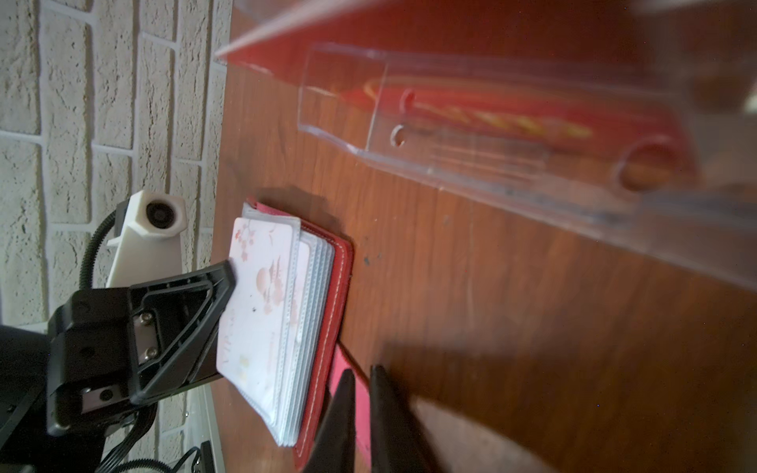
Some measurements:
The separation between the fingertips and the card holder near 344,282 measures 1.5 in.
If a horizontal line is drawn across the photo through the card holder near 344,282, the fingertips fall below it.
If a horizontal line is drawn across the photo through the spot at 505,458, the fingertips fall above it.
